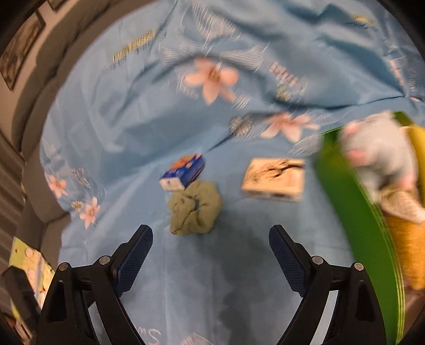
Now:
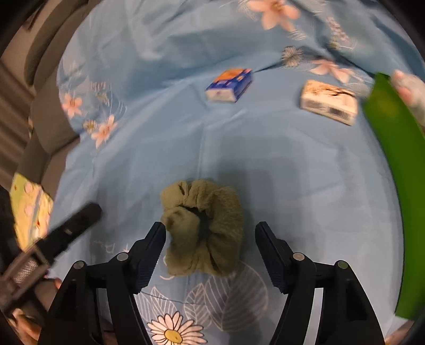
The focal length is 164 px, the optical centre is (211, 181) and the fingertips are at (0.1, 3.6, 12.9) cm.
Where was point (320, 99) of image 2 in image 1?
[260, 186]
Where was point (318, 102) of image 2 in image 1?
[259, 191]
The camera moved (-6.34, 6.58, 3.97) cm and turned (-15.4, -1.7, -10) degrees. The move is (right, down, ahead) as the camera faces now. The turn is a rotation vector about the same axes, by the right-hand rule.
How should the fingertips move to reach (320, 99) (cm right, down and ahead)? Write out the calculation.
Same point in image 1: (260, 186)
Lens distortion: too large to triangulate
Depth by eye ~ 14.7 cm
Right of the camera ~ 13.1 cm
Down from the camera ~ -10.0 cm
From the fingertips = (right, down, depth) - fingertips = (13.1, -10.0, 14.7) - (0.1, 3.6, 12.9) = (13.0, -13.6, 1.8) cm
Between the fingers? no
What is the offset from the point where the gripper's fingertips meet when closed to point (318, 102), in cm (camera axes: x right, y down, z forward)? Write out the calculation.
Same point in image 1: (259, 191)
Lens distortion: too large to triangulate
Depth by eye ~ 15.0 cm
Right of the camera ~ 12.9 cm
Down from the camera ~ -9.5 cm
From the fingertips = (right, down, depth) - fingertips = (12.9, -9.5, 15.0) - (0.1, 3.6, 12.9) = (12.8, -13.1, 2.1) cm
Between the fingers? no
